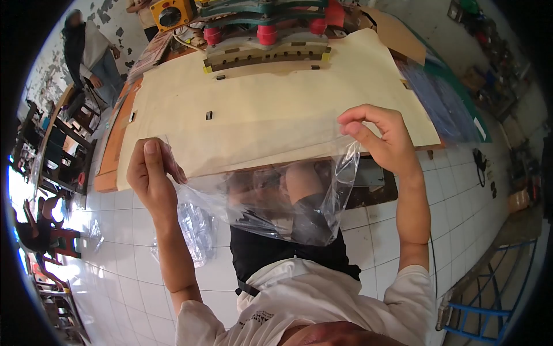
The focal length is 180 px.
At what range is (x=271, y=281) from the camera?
43.8 centimetres

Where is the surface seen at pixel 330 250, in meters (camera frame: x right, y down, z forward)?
(0.140, 0.220, 0.499)

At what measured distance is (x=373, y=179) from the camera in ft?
3.589

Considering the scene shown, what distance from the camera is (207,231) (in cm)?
107.8

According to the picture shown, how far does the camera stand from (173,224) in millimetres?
215

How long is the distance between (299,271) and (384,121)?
16.05 inches

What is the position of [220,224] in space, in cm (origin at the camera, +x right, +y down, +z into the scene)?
(-44.9, 32.9, 118.6)

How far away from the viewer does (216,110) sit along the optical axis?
14.73 inches

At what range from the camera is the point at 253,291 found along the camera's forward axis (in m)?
0.416

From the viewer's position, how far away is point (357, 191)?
1.115m

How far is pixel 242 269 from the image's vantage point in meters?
0.508

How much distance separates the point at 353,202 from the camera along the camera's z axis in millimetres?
1090

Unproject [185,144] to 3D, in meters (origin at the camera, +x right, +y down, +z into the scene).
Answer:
(-0.220, -0.075, 0.351)
